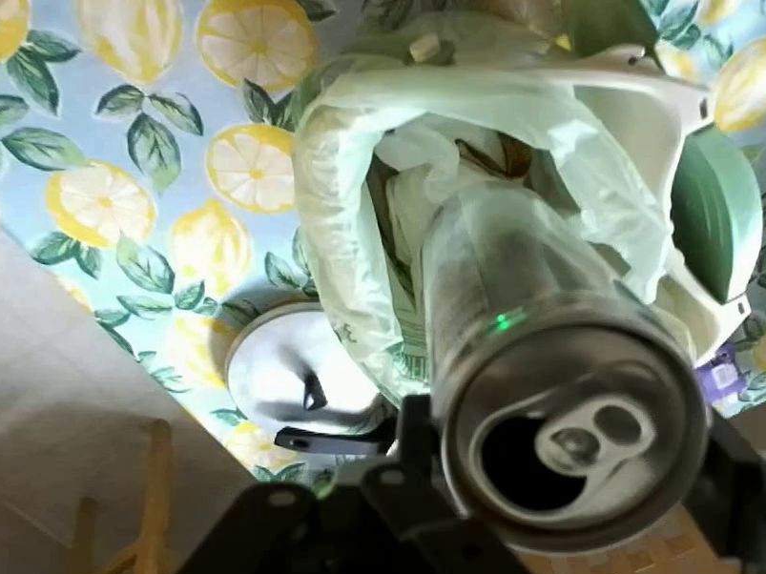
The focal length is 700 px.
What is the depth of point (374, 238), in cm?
38.1
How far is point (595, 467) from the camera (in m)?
0.14
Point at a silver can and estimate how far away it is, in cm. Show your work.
Position in the image: (569, 406)
Edge pixels: (431, 385), (675, 346)
Apparent size = sqrt((675 - 431)**2 + (385 - 346)**2) = 247 px
Real size ~ 4.8 cm
Distance from the camera = focal length * real size / apparent size = 700 * 4.8 / 247 = 13.6 cm
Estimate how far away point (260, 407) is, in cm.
64.5
